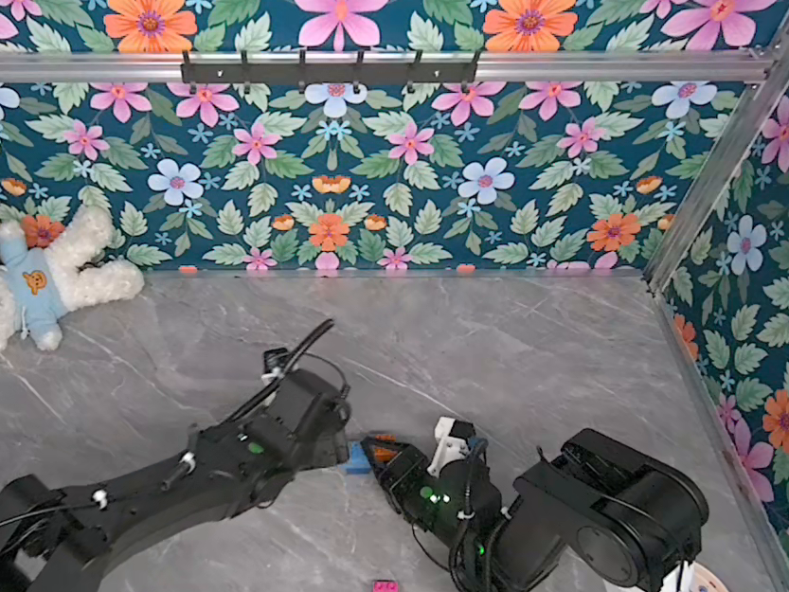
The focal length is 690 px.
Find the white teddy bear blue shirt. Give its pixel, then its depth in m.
(26, 292), 1.099 m
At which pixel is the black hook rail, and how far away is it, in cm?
(357, 73), 93.1 cm
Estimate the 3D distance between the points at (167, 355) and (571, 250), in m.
0.729
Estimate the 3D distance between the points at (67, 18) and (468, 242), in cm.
72.3
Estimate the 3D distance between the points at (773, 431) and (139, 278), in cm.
98.2
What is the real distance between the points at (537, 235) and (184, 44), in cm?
66.5
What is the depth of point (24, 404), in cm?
106.2
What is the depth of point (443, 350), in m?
1.120
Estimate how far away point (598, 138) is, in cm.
105.7
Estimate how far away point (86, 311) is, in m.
1.164
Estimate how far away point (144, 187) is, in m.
1.119
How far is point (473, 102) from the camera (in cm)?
101.7
